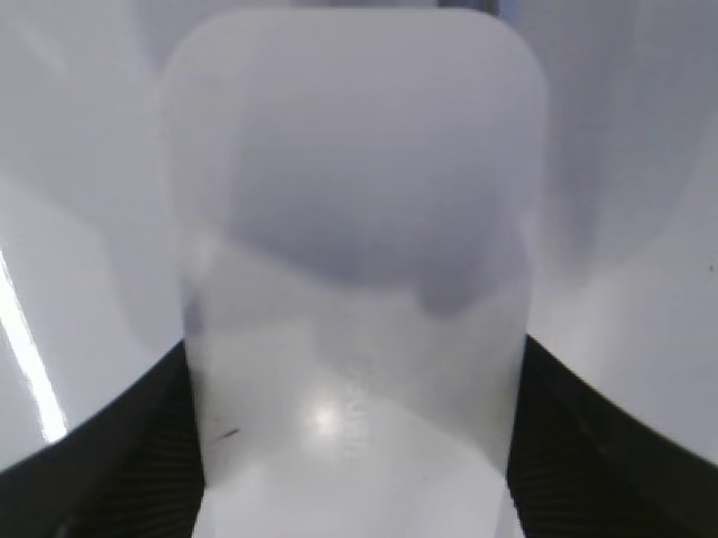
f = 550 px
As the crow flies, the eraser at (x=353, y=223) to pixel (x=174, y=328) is 10.6 cm.
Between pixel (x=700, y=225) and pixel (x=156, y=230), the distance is 16.7 cm.
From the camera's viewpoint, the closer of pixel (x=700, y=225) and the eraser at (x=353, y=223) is the eraser at (x=353, y=223).
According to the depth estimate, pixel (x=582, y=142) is 16.1 cm from the camera.
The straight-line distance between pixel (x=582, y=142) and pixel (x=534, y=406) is 9.5 cm.
